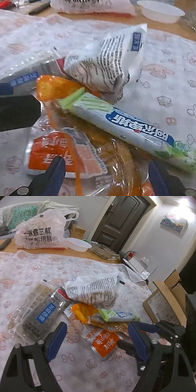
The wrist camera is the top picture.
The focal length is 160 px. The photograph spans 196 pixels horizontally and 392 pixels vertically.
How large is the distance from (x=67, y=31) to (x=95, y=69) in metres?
0.21

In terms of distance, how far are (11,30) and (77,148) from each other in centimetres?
41.6

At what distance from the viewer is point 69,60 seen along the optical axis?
0.694 feet

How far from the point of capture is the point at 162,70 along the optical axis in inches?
9.16

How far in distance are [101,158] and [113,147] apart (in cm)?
1.4

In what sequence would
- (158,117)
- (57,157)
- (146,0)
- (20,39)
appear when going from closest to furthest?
(57,157), (158,117), (20,39), (146,0)

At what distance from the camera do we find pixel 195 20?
0.35 m

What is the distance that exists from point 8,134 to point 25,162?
4.6 cm

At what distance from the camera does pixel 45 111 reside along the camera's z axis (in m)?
0.17

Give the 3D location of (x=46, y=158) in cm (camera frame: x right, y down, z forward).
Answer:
(-4.7, 5.4, 13.4)

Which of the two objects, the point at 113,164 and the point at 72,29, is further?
the point at 72,29

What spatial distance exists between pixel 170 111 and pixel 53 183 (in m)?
0.15

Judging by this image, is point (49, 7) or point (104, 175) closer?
point (104, 175)

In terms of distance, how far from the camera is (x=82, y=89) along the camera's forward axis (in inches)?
6.27

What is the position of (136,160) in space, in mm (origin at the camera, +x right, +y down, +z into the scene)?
(32, 51, 125)

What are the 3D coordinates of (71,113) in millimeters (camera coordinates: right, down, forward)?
(-24, 14, 146)

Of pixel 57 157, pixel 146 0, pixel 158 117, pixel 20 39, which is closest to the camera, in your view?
pixel 57 157

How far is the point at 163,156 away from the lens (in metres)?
0.12

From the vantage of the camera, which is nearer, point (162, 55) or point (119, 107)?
point (119, 107)

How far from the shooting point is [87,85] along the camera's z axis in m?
0.19

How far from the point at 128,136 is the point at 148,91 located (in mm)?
93

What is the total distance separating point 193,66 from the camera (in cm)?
24.5

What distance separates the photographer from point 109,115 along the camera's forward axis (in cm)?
13.6
